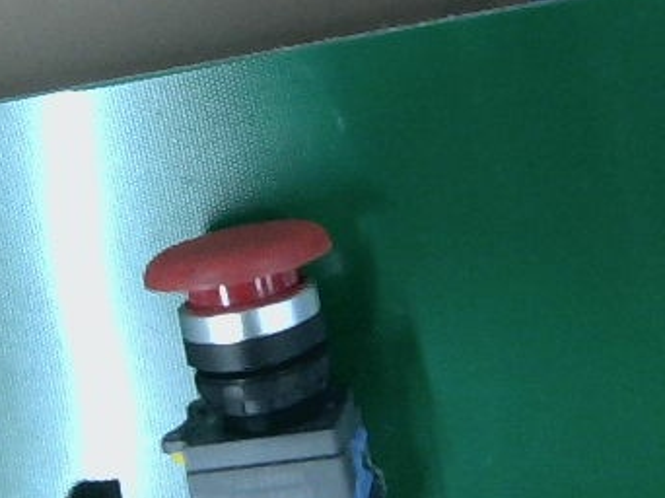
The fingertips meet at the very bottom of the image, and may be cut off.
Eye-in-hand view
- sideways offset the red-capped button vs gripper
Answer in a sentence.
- The arm's lateral step to align the jaws with the red-capped button is 30 mm to the left.
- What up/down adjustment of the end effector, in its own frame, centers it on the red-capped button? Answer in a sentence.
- For the arm to point straight at the red-capped button, its up/down shift in the gripper's own frame is 35 mm up.
